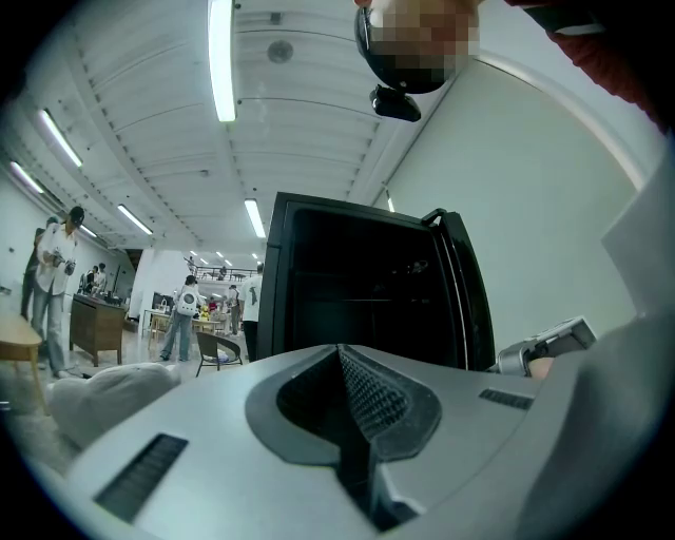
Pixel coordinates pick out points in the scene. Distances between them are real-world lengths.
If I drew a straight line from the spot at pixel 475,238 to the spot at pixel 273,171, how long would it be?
It comes to 2.9 metres.
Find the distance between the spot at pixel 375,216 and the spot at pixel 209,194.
It's about 3.8 metres.
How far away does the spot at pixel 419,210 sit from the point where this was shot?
Depth: 1.7 metres.
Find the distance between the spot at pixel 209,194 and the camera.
The spot at pixel 209,194 sits about 2.6 metres away.
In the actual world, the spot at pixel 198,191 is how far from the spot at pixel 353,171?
roughly 3.1 metres
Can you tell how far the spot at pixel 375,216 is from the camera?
Maybe 0.3 metres.
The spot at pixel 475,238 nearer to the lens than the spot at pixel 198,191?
Yes
